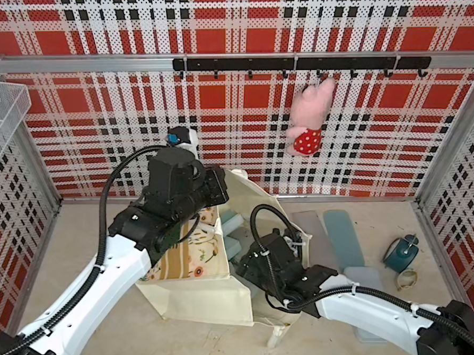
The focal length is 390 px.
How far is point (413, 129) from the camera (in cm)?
109.0
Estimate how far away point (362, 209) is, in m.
1.19
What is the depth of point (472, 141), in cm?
104.5
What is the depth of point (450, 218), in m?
1.14
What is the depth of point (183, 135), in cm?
66.3
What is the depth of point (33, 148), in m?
1.10
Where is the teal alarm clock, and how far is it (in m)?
(403, 253), 0.995 m
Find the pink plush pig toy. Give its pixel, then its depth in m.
(310, 106), 0.936 m
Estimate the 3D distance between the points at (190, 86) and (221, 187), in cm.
44.8
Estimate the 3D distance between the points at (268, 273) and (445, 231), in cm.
77.3
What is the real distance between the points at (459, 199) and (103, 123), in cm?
101.7
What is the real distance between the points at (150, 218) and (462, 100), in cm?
91.7
